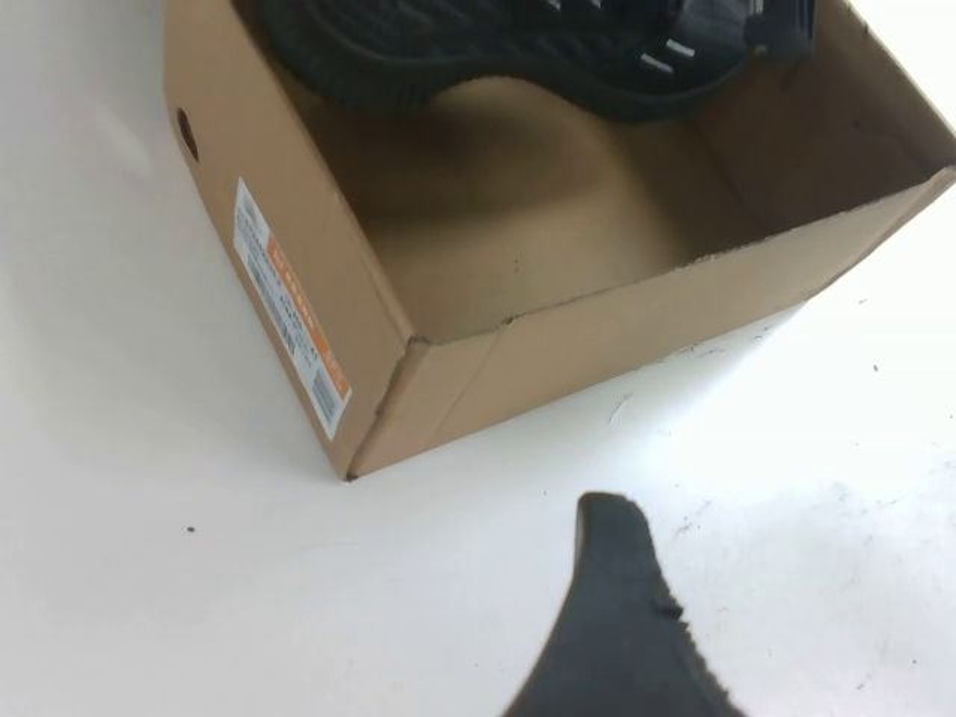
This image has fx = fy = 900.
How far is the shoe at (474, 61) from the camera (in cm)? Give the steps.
Physical span ≈ 22.4 cm
Opposite edges: (280, 61), (747, 61)
Span in the image = 747 - 280 = 467 px
Depth = focal length * physical span / span in the image = 900 * 22.4 / 467 = 43.2 cm
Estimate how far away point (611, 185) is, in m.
0.539
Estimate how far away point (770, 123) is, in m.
0.531
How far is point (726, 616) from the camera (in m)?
0.432
